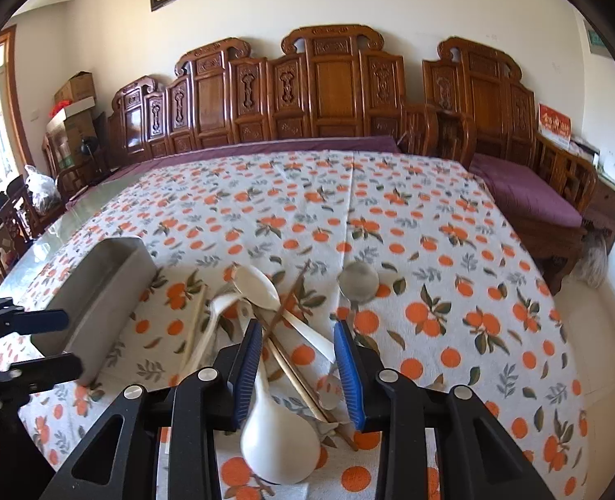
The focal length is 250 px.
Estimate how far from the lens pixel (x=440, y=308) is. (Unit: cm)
23.3 cm

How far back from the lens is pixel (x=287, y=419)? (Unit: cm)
14.5 cm

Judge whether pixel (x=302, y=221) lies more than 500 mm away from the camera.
no

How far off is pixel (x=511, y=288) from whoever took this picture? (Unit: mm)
239 mm

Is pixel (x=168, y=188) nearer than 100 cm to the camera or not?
yes

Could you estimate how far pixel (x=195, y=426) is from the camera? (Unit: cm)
5.0 cm

